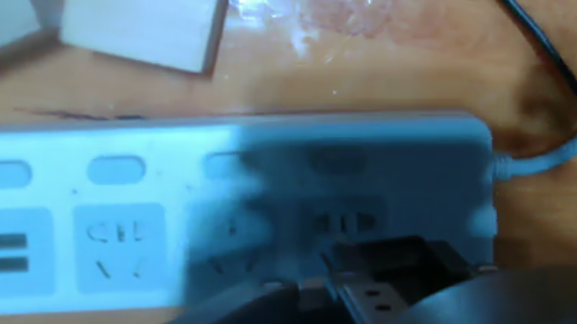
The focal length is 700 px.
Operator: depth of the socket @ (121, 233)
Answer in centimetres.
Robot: 26 cm.
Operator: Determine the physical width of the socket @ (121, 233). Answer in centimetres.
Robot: 3 cm.
